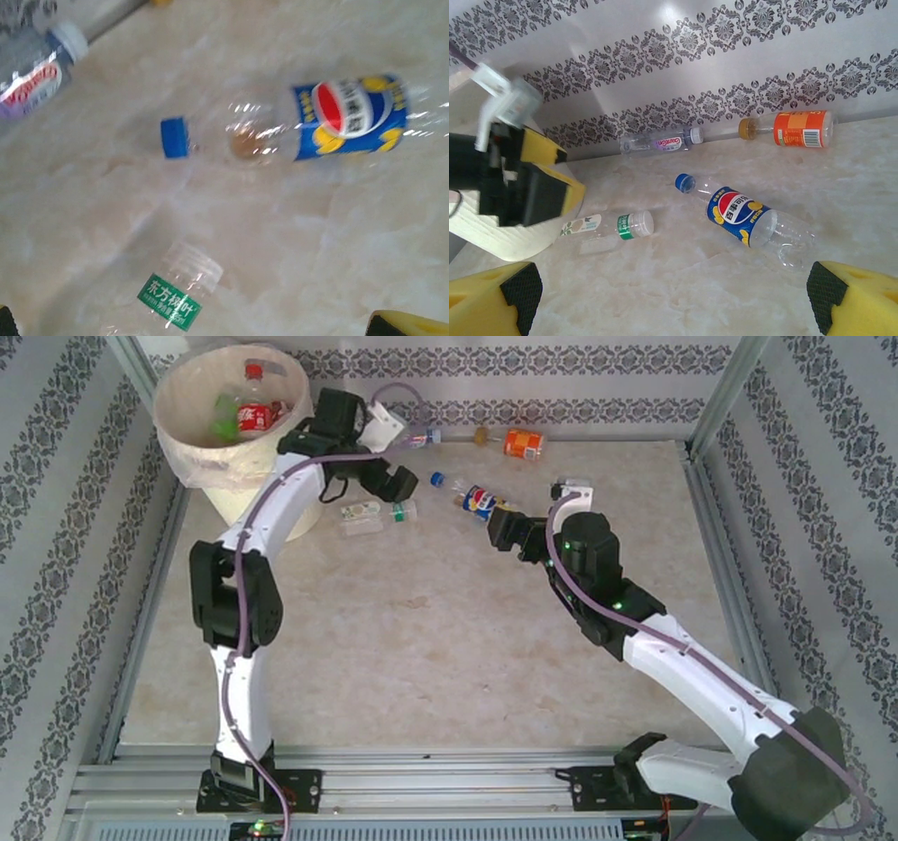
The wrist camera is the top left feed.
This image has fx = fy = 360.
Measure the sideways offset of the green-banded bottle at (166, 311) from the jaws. That's 1.4 cm to the left.
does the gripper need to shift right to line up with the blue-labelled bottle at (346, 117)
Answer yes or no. yes
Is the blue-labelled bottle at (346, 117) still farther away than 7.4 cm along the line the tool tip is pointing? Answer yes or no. yes
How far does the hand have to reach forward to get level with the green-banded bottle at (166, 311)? 9.3 cm or so.
